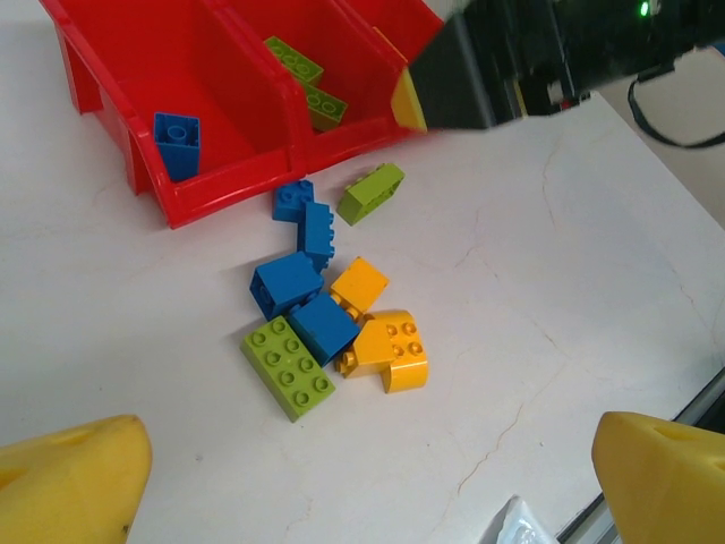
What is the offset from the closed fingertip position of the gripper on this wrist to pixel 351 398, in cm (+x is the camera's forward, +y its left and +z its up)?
(22.3, 1.0, -5.5)

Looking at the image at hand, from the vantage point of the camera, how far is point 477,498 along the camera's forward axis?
311 millimetres

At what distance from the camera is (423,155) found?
47.7 cm

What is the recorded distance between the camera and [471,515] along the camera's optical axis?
0.304 meters

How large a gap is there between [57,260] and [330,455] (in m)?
0.222

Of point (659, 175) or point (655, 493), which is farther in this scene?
point (659, 175)

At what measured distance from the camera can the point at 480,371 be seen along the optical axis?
14.39 inches

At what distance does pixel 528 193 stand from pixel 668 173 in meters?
0.315

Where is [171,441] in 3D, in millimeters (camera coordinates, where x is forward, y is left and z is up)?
(263, 114, -101)

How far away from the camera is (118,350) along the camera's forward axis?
0.278 meters

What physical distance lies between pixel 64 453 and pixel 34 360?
0.235 meters

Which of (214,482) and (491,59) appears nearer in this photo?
(491,59)

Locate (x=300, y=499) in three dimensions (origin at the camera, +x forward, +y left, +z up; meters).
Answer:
(0.272, 0.038, -0.140)

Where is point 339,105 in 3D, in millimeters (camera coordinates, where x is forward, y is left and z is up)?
(434, 23, 161)

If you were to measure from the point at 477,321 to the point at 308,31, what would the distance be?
0.336 meters

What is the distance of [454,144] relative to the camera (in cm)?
50.8

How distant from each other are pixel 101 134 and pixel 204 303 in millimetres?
167

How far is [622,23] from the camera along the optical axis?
0.218 m

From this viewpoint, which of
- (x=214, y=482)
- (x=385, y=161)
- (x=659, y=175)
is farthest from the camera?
(x=659, y=175)

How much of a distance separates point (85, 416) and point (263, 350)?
107 millimetres

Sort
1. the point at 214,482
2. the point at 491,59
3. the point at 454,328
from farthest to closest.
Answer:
the point at 454,328 > the point at 214,482 > the point at 491,59

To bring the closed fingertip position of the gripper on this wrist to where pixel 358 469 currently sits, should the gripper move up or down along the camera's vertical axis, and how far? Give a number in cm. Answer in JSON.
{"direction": "down", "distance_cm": 9.6}

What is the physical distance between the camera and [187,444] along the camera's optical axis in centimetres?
26.5

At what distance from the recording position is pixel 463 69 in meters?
0.220

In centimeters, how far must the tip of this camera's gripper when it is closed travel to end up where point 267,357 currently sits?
20.3

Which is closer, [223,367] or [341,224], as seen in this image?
[223,367]

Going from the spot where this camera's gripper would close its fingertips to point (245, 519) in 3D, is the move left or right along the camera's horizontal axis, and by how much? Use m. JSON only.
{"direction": "left", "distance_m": 0.070}
